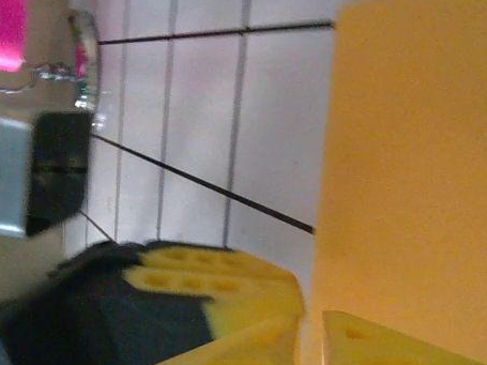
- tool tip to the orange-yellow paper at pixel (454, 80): 10.7 cm
